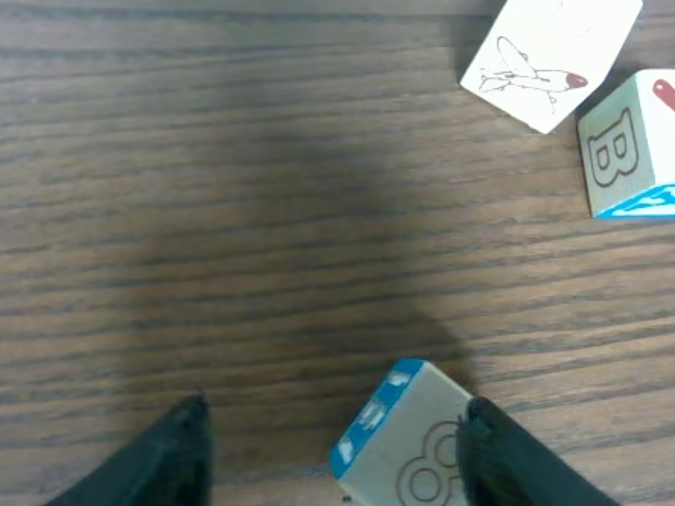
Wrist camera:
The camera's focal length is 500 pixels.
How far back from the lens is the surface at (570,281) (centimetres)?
Roughly 14.0 centimetres

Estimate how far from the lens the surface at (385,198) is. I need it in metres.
Roughly 0.141 metres

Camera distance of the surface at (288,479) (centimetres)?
Roughly 12.3 centimetres

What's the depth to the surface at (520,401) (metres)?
Roughly 0.132 metres

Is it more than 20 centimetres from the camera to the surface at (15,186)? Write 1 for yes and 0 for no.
0

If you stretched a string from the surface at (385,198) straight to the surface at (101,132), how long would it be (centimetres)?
Roughly 8.2 centimetres

